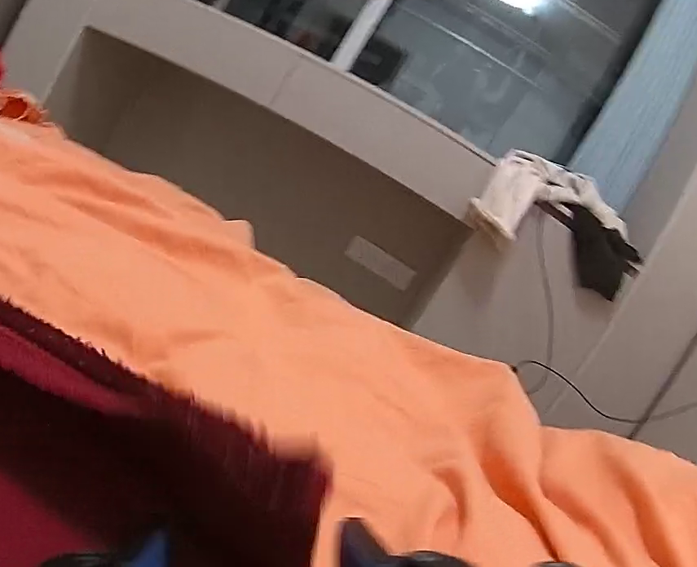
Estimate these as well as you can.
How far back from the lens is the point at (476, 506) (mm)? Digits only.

260

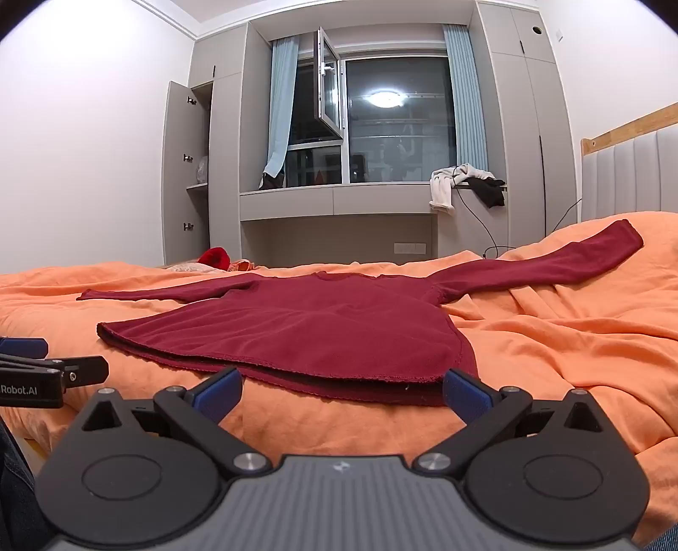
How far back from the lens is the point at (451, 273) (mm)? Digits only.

570

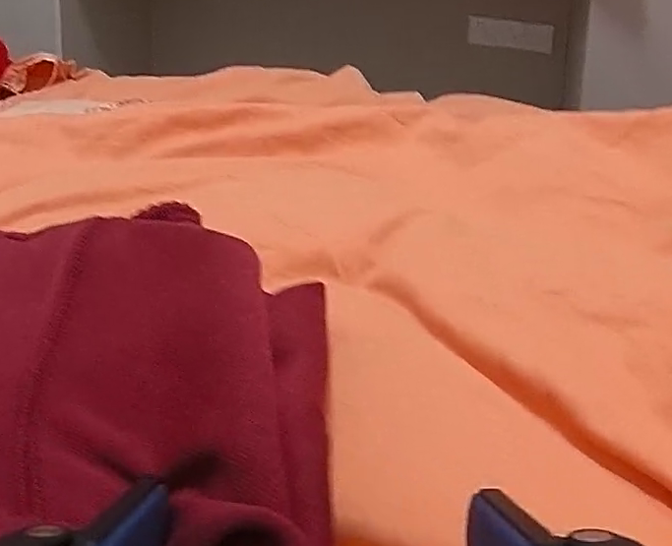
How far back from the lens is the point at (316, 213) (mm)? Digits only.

390

